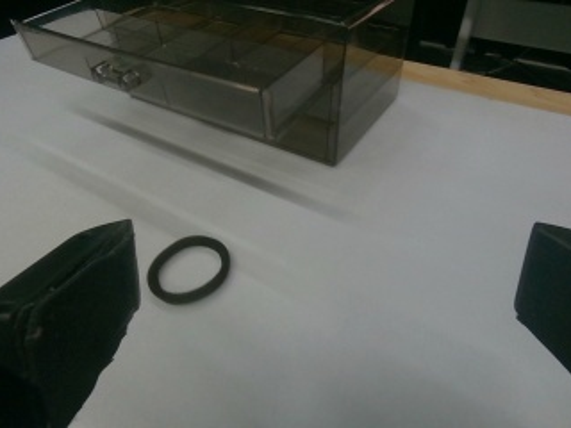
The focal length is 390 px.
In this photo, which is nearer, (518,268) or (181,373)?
(181,373)

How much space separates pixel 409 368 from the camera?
0.612ft

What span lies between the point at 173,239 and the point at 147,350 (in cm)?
7.5

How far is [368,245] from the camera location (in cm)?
24.4

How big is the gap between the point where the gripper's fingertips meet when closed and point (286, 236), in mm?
139

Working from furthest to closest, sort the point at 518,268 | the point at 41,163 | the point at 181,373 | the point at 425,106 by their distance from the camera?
the point at 425,106
the point at 41,163
the point at 518,268
the point at 181,373

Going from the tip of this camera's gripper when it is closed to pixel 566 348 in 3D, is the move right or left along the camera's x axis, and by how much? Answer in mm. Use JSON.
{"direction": "right", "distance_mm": 47}

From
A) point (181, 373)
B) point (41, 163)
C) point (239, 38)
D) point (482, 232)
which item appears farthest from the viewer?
point (41, 163)

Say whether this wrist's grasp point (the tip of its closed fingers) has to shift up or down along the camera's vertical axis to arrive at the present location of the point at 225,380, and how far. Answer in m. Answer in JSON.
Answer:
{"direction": "down", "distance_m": 0.073}

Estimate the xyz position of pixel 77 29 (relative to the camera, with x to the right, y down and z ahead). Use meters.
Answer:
(-0.169, -0.150, 0.313)

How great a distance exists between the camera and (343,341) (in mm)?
197

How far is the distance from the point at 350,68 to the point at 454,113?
15.2 cm

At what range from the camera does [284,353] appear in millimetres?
193

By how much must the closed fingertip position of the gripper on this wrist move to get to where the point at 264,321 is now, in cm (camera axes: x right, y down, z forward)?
(-2.0, 5.1, 9.4)

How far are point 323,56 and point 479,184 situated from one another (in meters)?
0.150

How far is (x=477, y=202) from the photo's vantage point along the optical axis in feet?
0.887

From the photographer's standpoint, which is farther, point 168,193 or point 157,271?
point 168,193

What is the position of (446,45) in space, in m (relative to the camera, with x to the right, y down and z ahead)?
(0.708, -0.740, 1.688)

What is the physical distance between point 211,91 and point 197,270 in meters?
0.103

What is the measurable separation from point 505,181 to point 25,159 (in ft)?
1.243

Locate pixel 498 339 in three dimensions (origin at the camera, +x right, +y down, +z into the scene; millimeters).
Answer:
(109, 64, 196)

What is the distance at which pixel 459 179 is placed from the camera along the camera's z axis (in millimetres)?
289

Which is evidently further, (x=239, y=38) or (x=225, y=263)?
(x=239, y=38)

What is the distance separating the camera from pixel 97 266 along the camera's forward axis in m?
0.070

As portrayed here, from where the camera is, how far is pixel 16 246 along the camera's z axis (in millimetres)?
248

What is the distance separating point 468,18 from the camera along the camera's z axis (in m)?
1.453

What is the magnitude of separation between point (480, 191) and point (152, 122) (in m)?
0.282
